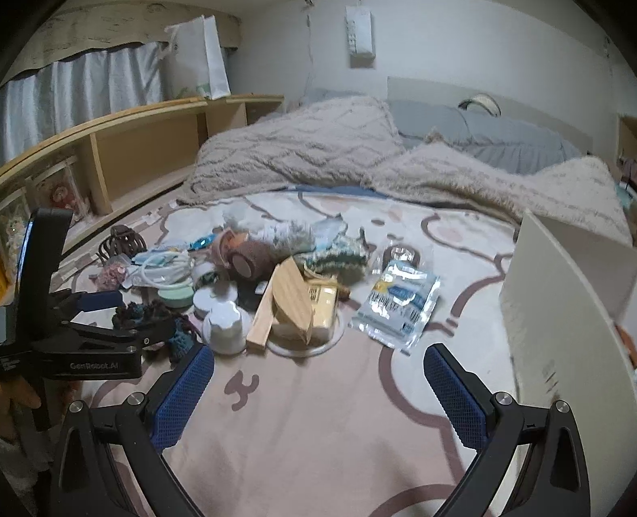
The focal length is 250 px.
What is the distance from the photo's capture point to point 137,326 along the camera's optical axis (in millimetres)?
141

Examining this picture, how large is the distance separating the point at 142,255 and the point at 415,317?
38.3 centimetres

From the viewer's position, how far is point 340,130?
2.185 feet

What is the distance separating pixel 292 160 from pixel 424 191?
0.338 metres

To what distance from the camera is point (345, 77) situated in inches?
39.00

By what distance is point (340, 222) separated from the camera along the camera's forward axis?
1.127 feet

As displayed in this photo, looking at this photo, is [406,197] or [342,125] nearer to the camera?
[406,197]

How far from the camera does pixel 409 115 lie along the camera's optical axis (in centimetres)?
72.8

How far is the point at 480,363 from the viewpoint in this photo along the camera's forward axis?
0.173 m

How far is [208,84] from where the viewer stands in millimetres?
678

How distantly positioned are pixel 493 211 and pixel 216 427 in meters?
0.504

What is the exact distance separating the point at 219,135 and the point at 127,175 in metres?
0.418

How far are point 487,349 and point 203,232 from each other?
1.499 ft

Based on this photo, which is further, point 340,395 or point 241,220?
point 241,220

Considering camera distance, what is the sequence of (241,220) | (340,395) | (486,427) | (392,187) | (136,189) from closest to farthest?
(486,427) < (340,395) < (241,220) < (392,187) < (136,189)

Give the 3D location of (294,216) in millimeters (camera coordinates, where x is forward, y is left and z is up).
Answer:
(461, 45, 79)

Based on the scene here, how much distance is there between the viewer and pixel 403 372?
0.179m

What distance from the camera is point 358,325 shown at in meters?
0.227

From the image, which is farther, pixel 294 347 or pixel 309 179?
pixel 309 179

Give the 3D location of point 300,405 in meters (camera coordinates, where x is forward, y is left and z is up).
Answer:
(0.161, 0.013, -0.108)

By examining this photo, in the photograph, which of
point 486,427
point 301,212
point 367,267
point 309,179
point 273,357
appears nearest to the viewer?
point 486,427

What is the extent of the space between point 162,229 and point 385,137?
65.1 centimetres

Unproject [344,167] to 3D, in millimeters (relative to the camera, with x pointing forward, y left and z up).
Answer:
(626, -68, 239)
